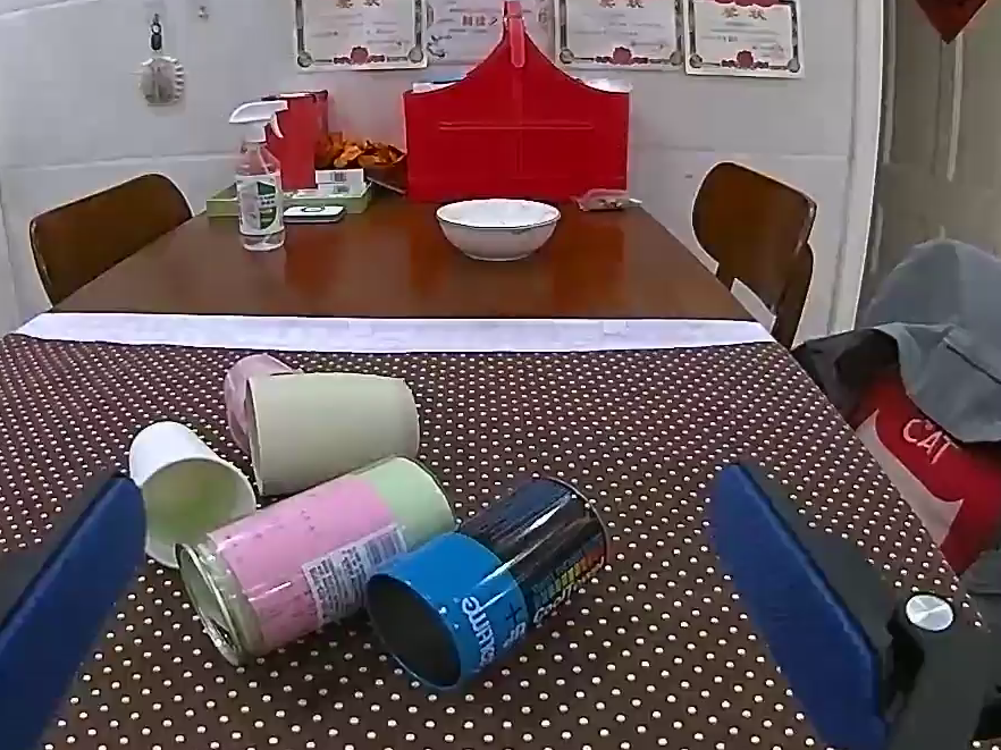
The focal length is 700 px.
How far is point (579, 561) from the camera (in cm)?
31.6
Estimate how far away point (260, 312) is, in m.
0.773
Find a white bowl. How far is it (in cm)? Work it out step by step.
Pixel: (496, 230)
Edge pixels: (442, 229), (554, 229)
Apparent size = 554 - 442 = 112 px
True size ~ 14.9 cm
Depth = focal length * true size / apparent size = 700 * 14.9 / 112 = 93.1 cm
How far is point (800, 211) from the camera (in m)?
0.930
